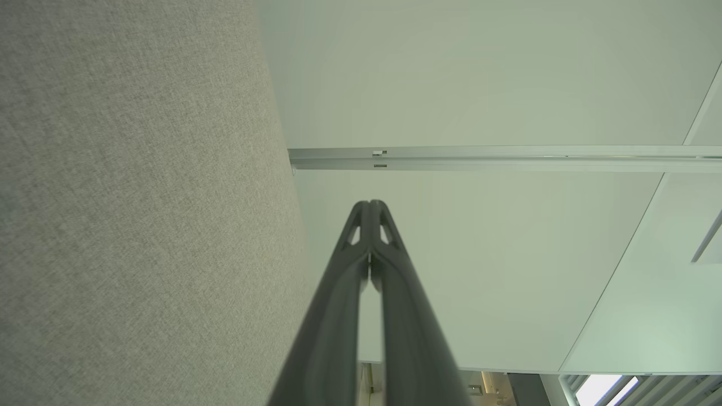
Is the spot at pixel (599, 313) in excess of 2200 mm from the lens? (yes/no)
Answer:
no
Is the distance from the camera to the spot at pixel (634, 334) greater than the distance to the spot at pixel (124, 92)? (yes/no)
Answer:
yes
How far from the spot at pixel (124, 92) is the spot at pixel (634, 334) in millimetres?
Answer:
1465 mm
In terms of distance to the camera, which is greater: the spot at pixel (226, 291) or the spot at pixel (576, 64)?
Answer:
the spot at pixel (576, 64)
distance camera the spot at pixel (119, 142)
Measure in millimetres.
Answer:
142 mm
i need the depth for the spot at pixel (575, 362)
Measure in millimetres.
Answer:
1037 mm
